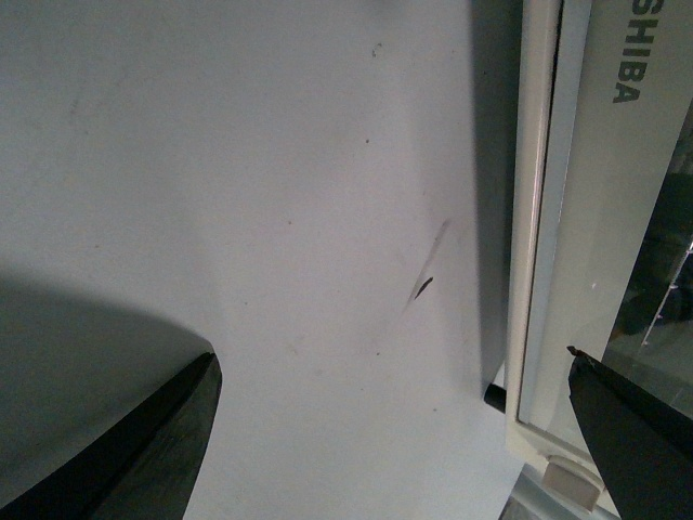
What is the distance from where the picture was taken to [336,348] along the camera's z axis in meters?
0.137

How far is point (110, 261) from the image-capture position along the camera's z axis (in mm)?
73

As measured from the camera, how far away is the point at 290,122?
0.094 meters

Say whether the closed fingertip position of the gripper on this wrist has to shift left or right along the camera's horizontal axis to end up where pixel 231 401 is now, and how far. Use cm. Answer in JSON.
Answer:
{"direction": "left", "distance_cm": 3.7}

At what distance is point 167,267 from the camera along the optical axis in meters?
0.081

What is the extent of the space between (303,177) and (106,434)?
0.065 m

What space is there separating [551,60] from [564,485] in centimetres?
27.5

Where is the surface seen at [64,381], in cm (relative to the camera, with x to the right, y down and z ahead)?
(-4.9, 2.0, 7.4)

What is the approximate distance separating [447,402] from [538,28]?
20.7cm

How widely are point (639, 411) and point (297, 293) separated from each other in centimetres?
7.7

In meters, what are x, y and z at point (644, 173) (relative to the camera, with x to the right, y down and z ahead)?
(0.091, -0.028, 0.131)

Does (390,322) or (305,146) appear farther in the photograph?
(390,322)

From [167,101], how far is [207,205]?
0.066 feet

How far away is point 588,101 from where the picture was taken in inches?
4.97

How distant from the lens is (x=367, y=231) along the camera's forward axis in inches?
5.14

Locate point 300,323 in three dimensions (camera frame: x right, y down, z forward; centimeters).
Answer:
(-1.2, 1.6, 11.8)

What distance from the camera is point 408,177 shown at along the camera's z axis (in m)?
0.140

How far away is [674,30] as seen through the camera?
104 mm

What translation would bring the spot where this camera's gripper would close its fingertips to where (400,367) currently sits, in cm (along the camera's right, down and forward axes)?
(1.4, 2.2, 8.2)

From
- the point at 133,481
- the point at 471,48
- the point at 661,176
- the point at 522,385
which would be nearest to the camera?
the point at 133,481

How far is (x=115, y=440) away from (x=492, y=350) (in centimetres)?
28.5

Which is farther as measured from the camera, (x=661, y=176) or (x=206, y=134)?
(x=661, y=176)

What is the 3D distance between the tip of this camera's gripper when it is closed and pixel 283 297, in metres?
0.029

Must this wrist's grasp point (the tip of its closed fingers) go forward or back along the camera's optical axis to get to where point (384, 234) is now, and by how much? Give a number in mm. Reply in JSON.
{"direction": "forward", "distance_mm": 37}

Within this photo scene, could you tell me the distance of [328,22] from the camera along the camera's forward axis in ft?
0.306

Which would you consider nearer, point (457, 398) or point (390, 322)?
point (390, 322)

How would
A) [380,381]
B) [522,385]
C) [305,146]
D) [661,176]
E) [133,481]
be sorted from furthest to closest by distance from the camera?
[522,385] → [380,381] → [661,176] → [305,146] → [133,481]
